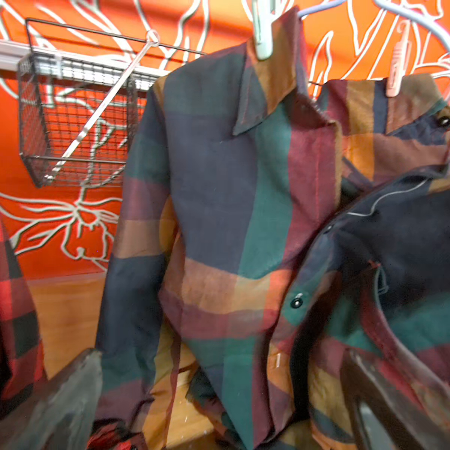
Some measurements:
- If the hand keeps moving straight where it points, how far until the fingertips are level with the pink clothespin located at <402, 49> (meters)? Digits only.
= 0.29
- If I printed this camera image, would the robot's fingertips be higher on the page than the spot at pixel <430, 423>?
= yes
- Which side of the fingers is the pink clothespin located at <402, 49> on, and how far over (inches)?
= right by 9
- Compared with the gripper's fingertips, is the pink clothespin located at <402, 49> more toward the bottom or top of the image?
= top
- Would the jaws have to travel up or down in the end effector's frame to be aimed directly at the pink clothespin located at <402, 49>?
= up
